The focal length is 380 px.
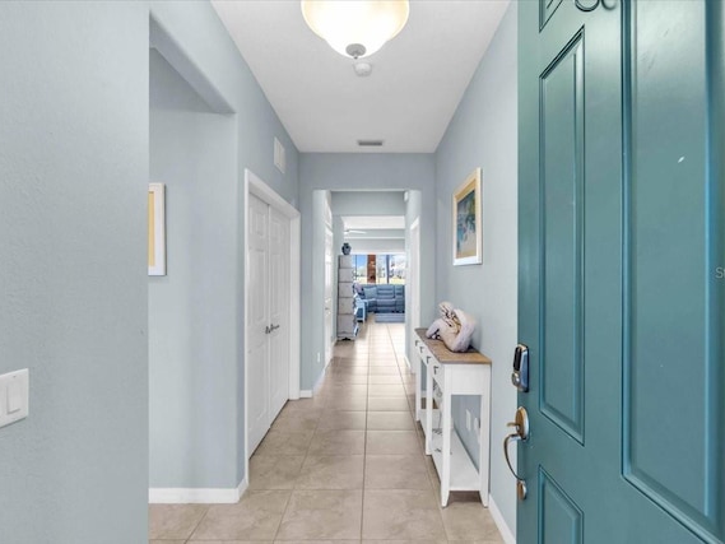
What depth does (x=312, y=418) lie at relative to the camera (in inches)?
141

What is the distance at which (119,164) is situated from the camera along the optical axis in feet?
3.93

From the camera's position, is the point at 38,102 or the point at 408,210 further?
the point at 408,210

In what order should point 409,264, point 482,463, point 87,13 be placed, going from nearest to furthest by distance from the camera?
point 87,13 → point 482,463 → point 409,264

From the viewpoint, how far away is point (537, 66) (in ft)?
3.04

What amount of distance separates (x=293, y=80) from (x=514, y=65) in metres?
1.48

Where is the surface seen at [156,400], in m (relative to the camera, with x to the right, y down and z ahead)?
(-1.23, 0.77, 2.31)

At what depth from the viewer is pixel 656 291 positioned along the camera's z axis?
552mm

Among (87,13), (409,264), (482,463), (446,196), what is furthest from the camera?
(409,264)

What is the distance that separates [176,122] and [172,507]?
7.41 feet

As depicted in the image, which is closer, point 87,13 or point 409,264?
point 87,13

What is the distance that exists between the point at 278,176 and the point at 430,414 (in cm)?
224

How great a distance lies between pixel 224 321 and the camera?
2.26 metres

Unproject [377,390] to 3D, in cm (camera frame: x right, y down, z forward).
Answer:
(19, 139, 448)

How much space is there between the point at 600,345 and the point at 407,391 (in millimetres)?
3933

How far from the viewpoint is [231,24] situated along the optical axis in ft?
6.64

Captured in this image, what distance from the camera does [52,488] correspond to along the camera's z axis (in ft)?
3.14

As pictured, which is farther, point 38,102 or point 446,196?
point 446,196

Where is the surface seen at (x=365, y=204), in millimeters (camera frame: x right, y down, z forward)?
(52, -1139, 6427)

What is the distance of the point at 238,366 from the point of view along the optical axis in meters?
2.33

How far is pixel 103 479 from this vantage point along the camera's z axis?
3.74 feet

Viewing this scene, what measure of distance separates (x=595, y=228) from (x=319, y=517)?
216 centimetres

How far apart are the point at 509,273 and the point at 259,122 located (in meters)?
1.97
